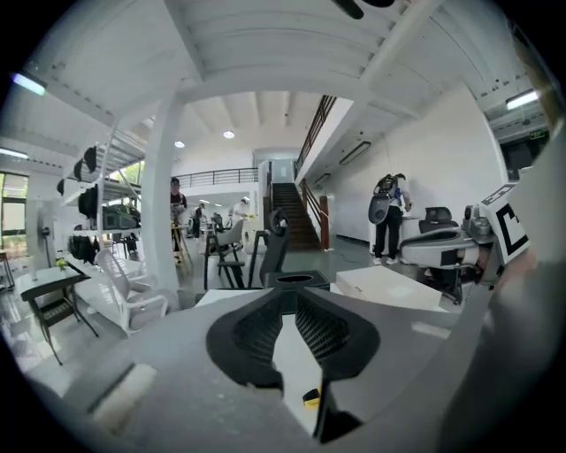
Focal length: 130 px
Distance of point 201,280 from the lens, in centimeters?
about 159.2cm

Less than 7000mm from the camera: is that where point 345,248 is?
yes

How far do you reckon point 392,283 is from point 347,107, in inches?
about 91.1in

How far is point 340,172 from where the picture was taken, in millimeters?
about 4146mm

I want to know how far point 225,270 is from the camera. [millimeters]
about 1332mm

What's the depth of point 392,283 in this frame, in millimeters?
about 359mm

